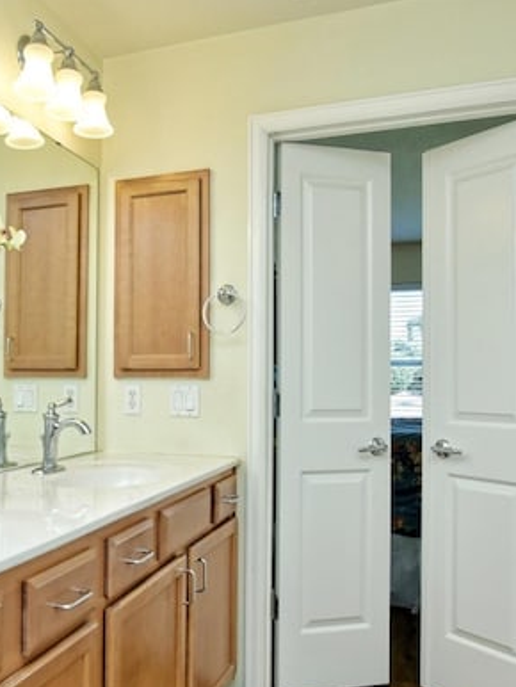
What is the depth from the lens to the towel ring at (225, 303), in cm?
240.4
